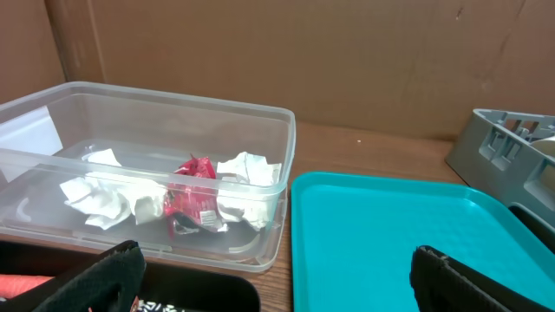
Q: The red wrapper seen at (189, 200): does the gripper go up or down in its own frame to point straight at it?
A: It's down.
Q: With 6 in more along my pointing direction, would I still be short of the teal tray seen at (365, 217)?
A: Yes
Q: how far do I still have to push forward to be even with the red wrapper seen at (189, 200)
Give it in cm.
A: Estimated 14.3 cm.
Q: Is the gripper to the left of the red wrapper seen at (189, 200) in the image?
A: No
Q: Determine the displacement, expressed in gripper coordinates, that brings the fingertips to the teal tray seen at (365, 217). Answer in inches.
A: You'd move 4.5 in to the right, 6.3 in down and 8.8 in forward.
